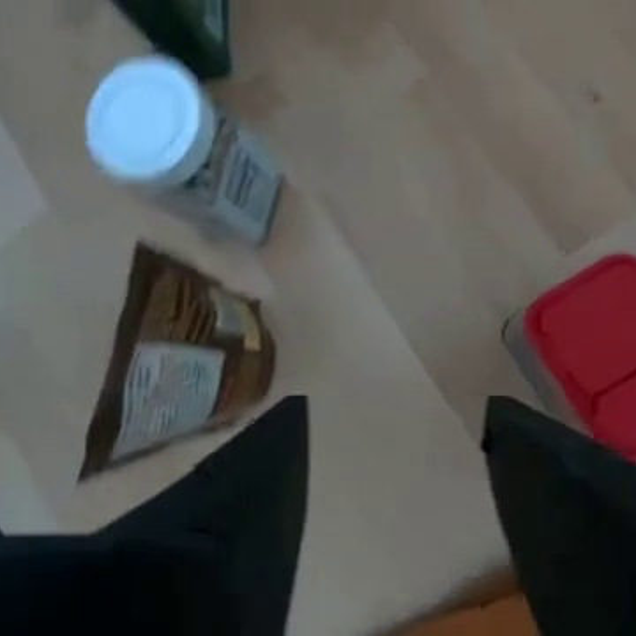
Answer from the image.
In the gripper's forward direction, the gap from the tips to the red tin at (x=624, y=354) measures 89 mm.
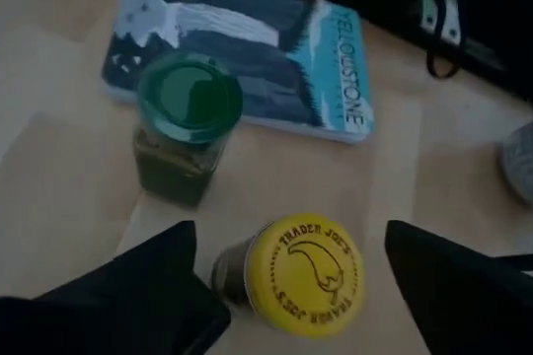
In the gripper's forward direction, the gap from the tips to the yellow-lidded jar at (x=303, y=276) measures 6 mm.
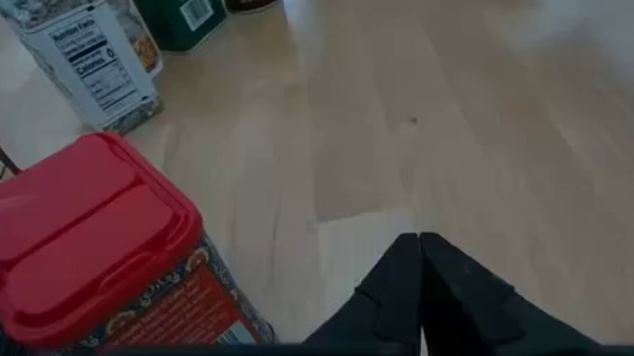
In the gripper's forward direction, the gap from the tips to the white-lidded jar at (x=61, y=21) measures 143 mm.
